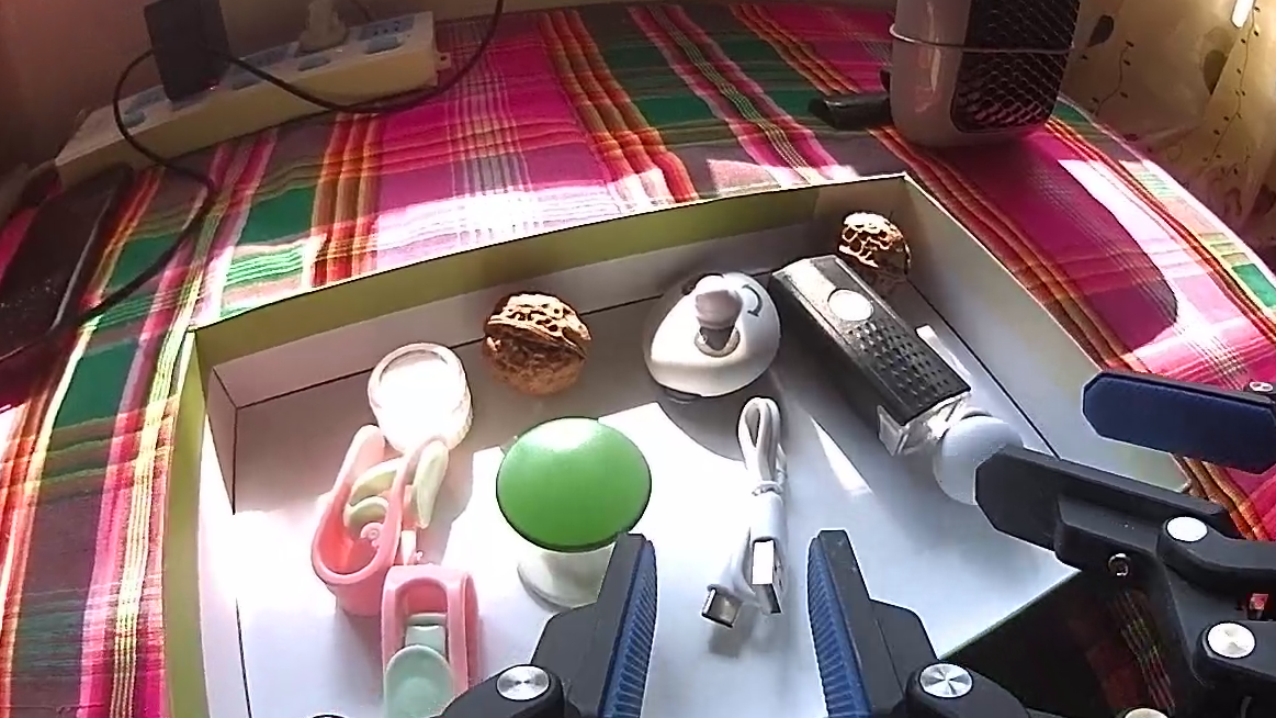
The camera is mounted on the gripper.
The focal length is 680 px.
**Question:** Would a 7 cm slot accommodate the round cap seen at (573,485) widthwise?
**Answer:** Yes

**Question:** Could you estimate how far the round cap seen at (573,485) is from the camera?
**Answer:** 13.6 cm

